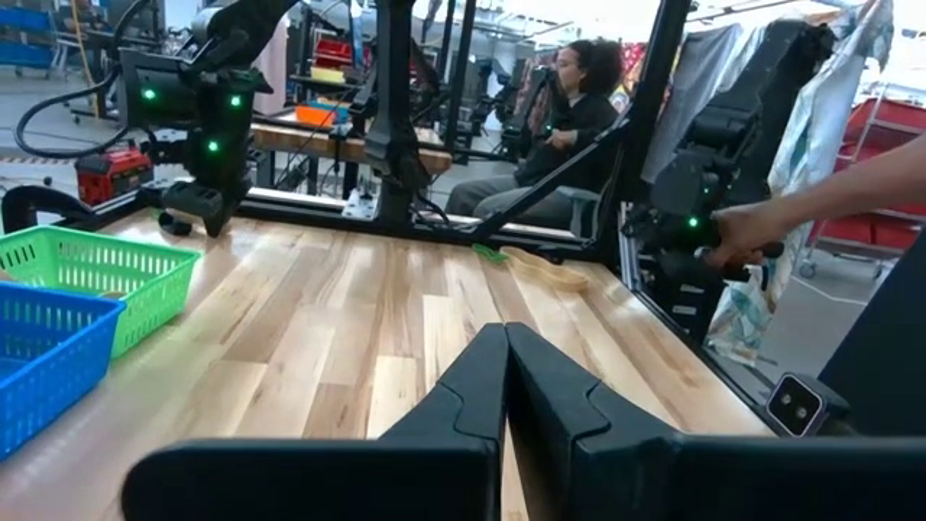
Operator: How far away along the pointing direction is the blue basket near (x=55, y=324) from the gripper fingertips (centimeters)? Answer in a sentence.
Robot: Looking down the gripper's axis, the fingertips are behind the blue basket near (x=55, y=324) by 19.9 centimeters.
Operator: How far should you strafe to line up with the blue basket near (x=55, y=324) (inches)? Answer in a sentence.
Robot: The side offset from the fingertips to the blue basket near (x=55, y=324) works out to 12.0 inches to the left.
